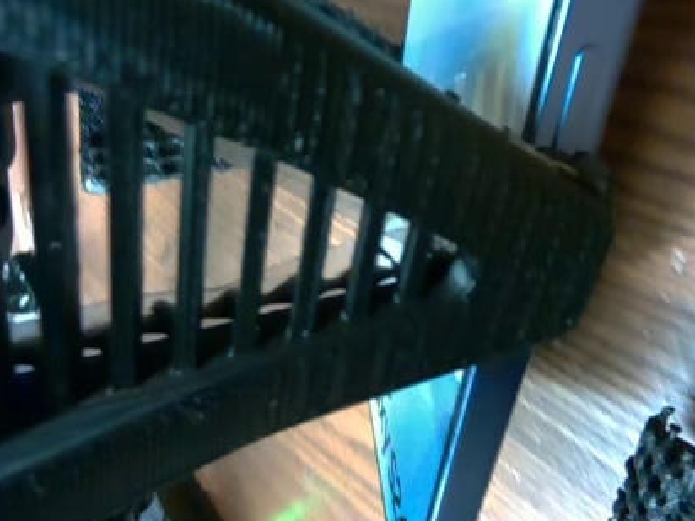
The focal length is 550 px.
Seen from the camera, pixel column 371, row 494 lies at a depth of 203 mm.
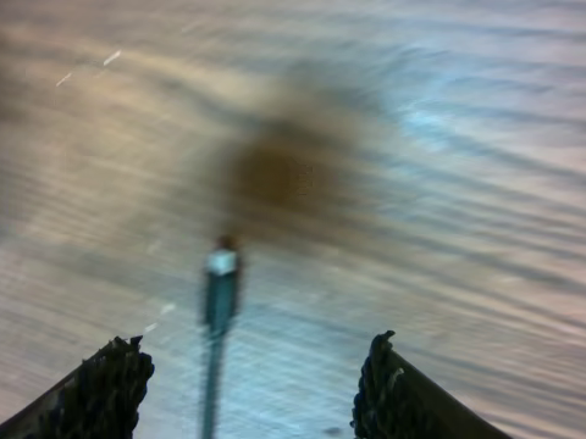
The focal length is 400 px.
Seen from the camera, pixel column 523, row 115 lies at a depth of 120 mm.
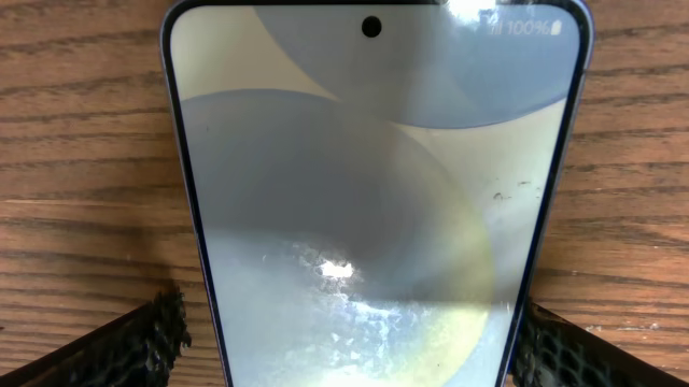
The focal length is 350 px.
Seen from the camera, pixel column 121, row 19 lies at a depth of 66 mm.
